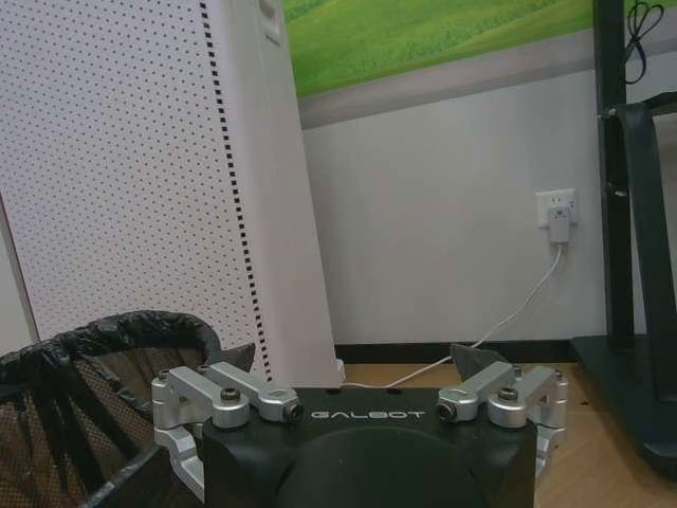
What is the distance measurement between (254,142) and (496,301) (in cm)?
73.9

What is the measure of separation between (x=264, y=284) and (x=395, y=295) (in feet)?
1.798

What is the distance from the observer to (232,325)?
2.286 ft

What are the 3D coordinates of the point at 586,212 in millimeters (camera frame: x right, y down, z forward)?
(590, -110, 961)

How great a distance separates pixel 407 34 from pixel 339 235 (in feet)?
1.756

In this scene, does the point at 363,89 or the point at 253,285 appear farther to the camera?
the point at 363,89

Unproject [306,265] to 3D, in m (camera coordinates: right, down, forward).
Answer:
(-0.056, 0.012, 0.837)

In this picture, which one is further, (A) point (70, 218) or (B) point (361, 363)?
(B) point (361, 363)

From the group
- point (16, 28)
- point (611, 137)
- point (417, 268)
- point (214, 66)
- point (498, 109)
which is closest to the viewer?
point (214, 66)

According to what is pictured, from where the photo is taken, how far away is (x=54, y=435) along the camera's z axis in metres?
0.339

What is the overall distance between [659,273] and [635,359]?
0.806ft

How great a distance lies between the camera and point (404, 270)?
112.4 cm

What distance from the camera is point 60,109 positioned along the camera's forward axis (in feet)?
2.365

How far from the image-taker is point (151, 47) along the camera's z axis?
64.4cm

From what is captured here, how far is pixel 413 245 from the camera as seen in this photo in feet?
3.617

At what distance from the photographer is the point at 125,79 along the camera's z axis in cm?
67.0

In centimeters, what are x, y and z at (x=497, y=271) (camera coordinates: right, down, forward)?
(41.5, 3.2, 104.9)

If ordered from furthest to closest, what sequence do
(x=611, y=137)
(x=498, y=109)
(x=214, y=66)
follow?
(x=498, y=109)
(x=611, y=137)
(x=214, y=66)

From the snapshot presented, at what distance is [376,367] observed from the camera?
1167mm

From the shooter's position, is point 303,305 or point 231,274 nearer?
point 231,274

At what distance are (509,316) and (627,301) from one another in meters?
0.272

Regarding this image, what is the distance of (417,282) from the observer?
111.8 cm

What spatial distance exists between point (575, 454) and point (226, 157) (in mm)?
782
